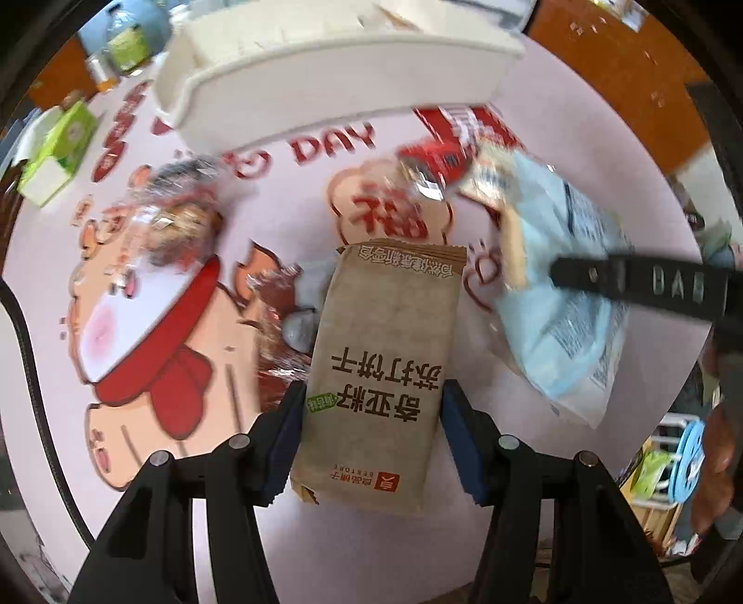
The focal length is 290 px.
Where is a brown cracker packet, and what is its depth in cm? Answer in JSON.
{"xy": [381, 371], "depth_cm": 11.0}
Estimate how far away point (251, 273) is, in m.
0.164
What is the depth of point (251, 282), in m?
0.159
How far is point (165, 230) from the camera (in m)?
0.132
